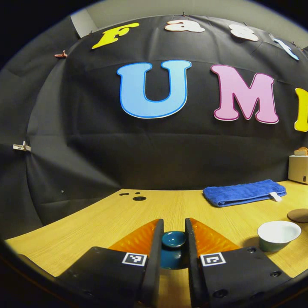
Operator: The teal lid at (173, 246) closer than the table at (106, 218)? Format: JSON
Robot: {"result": true}
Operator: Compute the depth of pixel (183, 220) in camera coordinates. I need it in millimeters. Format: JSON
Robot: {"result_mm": 323}
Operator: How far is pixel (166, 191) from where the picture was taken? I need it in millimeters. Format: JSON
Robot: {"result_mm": 640}
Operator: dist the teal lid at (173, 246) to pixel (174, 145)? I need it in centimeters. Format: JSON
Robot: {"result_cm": 51.0}
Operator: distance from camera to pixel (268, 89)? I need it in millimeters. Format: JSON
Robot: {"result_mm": 432}
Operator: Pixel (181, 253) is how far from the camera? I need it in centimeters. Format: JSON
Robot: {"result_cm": 8.9}
